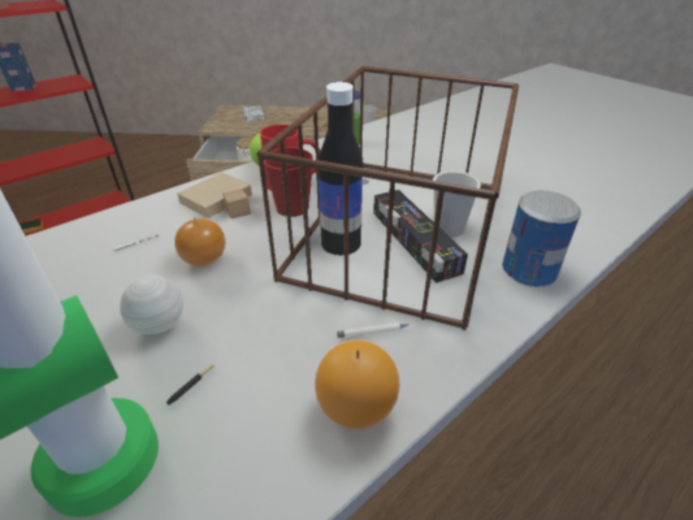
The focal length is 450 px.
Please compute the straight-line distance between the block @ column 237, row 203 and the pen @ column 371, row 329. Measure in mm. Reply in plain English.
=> The vector from the block @ column 237, row 203 to the pen @ column 371, row 329 has a length of 318 mm.
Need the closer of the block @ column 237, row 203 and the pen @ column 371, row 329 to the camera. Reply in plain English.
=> Weighing the block @ column 237, row 203 against the pen @ column 371, row 329 for camera distance, the nearer is the pen.
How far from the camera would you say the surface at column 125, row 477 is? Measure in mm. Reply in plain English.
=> The camera sees the surface at column 125, row 477 at a depth of 374 mm.
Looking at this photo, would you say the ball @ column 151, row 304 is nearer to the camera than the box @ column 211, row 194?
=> yes
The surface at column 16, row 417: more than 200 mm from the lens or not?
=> yes
